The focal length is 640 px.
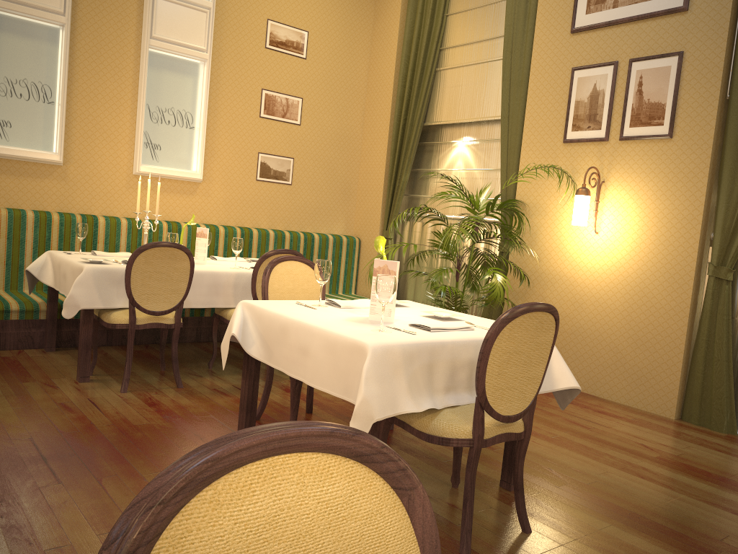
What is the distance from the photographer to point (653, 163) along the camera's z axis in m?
4.75

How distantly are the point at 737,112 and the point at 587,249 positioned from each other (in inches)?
56.3

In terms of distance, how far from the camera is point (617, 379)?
4.93 metres

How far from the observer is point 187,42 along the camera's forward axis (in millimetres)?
6023

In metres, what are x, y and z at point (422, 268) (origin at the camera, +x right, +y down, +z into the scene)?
(0.58, -0.09, 6.91)

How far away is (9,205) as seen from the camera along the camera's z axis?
533 cm

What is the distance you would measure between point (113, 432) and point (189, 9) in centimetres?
431

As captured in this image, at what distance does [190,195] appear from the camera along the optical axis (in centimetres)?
629

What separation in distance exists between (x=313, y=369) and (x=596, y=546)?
132 centimetres

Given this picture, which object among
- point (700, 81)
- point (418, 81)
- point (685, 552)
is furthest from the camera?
point (418, 81)

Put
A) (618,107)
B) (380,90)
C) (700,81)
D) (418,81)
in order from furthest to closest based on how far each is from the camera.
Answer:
(380,90) → (418,81) → (618,107) → (700,81)

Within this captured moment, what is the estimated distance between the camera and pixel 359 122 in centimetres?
745

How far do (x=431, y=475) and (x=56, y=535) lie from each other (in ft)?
5.40

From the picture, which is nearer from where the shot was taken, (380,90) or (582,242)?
(582,242)

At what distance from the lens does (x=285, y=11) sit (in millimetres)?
6677

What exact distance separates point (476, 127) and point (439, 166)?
2.00ft

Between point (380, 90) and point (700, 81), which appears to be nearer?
point (700, 81)

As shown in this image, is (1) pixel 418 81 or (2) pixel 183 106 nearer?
(2) pixel 183 106

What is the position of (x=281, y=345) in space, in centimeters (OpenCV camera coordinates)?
(-38, 29, 277)

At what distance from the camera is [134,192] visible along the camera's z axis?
595cm

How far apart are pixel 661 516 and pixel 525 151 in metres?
3.54

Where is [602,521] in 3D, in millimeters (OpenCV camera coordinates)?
(1012, 1059, 2765)

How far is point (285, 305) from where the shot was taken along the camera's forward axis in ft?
10.0
